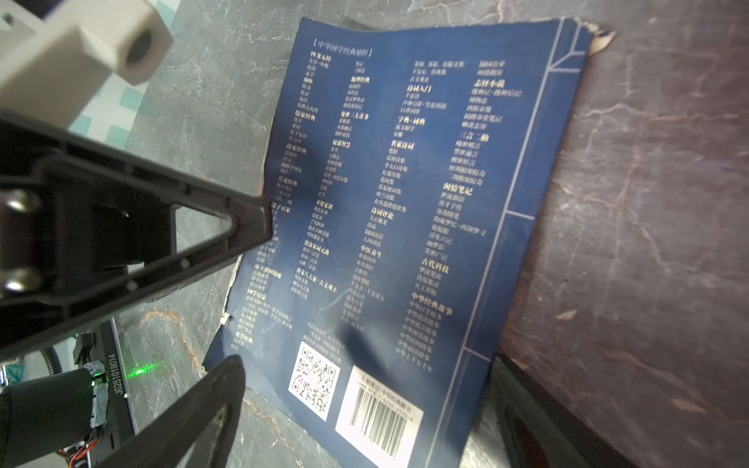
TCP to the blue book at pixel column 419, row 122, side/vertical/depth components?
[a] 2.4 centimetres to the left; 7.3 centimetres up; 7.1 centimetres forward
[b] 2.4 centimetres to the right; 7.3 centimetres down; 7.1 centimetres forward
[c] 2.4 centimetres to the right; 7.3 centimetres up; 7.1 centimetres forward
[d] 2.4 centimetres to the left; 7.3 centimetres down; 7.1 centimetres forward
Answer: c
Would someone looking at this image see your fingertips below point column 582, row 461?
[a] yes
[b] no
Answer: b
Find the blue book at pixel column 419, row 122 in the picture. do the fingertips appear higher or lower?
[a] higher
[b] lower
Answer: b
